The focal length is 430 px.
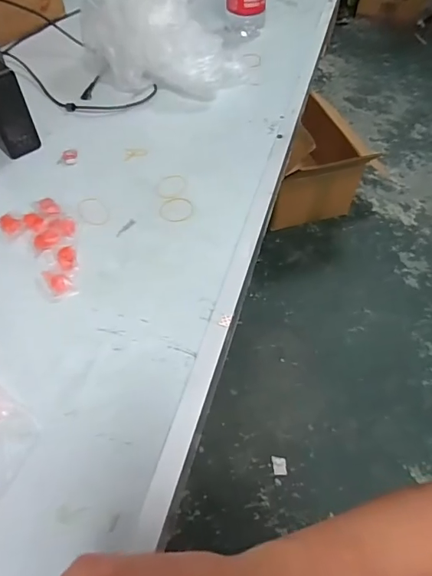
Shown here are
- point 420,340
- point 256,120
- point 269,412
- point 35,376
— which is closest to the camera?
point 35,376

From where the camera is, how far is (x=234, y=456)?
1.02m

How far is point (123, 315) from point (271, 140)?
1.293ft

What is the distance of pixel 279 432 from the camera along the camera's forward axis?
104.8 centimetres

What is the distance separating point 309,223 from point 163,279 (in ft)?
3.49

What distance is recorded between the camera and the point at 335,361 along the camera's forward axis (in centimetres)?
116.9

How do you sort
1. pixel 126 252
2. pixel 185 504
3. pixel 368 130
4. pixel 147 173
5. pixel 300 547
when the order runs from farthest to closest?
1. pixel 368 130
2. pixel 185 504
3. pixel 147 173
4. pixel 126 252
5. pixel 300 547

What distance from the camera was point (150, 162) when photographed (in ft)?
2.21

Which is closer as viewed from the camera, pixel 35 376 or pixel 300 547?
pixel 300 547

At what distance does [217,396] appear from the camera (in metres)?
1.12

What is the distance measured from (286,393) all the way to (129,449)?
2.461ft

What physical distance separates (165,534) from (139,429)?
9.8 cm

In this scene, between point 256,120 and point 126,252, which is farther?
point 256,120

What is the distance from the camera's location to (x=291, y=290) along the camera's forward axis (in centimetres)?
131.8

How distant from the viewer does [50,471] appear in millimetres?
413

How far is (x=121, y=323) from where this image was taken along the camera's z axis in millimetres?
509

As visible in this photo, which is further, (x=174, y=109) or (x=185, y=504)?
(x=185, y=504)

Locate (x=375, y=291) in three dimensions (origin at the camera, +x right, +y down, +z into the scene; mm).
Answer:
(488, 11, 1300)

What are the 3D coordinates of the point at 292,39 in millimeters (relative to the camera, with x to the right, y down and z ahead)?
(169, -545, 927)

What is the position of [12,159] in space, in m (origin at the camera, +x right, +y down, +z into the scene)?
(-0.319, -0.201, 0.681)

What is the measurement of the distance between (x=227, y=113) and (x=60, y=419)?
1.885 feet

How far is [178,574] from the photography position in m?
0.20

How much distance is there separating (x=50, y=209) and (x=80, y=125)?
0.21 m
